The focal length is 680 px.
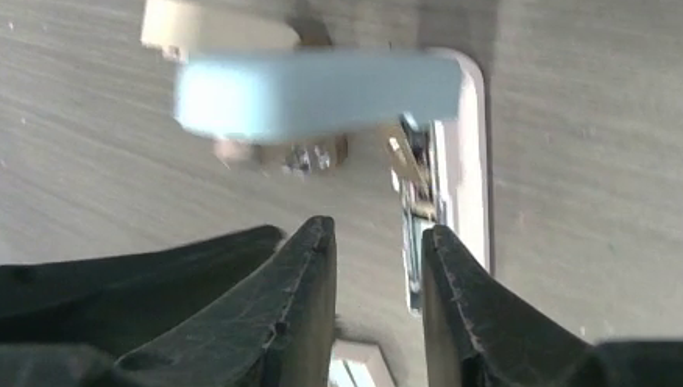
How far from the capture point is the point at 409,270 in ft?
0.962

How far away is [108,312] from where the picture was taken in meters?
0.215

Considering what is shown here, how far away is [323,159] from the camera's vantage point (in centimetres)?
28.9

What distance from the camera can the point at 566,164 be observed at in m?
0.226

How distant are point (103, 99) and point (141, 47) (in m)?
0.058

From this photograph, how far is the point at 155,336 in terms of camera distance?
0.234 meters

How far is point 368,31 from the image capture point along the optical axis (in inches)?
9.80

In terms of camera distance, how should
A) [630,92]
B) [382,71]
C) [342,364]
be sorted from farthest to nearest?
[342,364] → [630,92] → [382,71]

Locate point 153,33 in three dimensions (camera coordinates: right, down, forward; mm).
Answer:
(-58, -50, 211)

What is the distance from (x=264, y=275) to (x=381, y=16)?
0.156 m

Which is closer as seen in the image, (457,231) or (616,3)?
(616,3)

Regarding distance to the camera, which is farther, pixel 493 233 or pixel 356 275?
pixel 356 275

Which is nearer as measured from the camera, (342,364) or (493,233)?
(493,233)

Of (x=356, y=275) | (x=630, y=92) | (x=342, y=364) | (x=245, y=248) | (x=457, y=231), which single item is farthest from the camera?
(x=342, y=364)

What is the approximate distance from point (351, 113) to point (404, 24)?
0.269 feet

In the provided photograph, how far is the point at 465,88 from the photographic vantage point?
22.5cm

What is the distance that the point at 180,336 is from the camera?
8.7 centimetres

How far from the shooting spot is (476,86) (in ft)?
0.742

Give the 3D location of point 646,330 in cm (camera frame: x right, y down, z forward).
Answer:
(11.1, 5.0, 24.1)

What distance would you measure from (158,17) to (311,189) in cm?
12.5

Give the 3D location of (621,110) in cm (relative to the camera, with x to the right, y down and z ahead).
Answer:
(8.8, -2.6, 20.4)

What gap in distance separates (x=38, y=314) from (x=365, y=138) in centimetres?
13.6
